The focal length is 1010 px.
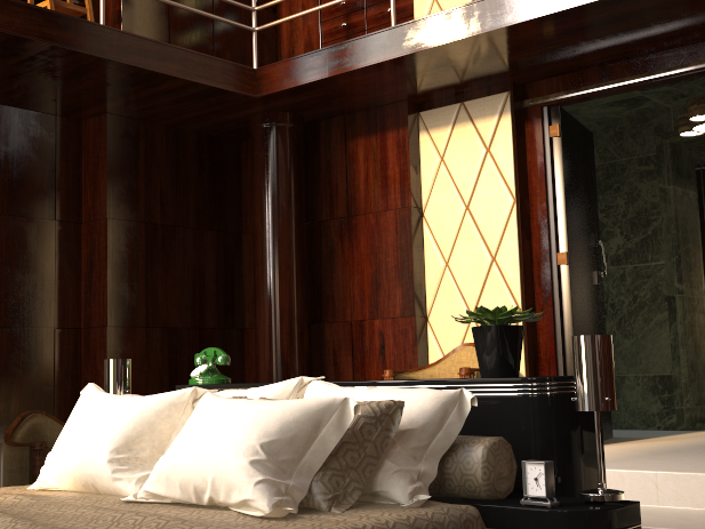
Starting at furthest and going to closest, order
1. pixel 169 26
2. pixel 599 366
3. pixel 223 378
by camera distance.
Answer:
pixel 169 26 > pixel 223 378 > pixel 599 366

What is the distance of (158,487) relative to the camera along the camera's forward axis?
243 centimetres

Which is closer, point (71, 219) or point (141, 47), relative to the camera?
point (141, 47)

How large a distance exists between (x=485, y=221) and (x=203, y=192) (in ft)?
6.03

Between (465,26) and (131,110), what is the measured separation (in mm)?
2064

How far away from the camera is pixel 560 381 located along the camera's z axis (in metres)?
2.67

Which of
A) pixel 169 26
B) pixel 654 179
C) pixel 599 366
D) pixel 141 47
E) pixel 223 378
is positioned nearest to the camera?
pixel 599 366

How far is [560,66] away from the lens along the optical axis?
5172 millimetres

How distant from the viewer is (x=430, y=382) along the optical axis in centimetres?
287

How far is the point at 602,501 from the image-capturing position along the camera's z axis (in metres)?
2.39

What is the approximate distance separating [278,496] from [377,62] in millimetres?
3168

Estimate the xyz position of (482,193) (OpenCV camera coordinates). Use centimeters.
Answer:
(70, -38, 544)

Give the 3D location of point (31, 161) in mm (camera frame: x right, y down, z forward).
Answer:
(-1793, -574, 5598)

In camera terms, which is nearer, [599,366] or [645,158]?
[599,366]

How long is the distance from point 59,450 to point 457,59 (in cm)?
302

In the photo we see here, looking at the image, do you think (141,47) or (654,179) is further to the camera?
(654,179)

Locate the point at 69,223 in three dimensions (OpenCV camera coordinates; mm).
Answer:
(-1623, -236, 5755)

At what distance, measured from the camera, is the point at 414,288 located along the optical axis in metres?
5.57

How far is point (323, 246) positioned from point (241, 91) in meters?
1.09

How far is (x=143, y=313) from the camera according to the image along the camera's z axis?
19.0 ft

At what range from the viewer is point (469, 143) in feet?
18.1

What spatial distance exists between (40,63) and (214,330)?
208cm

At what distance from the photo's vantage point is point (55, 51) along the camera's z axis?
183 inches
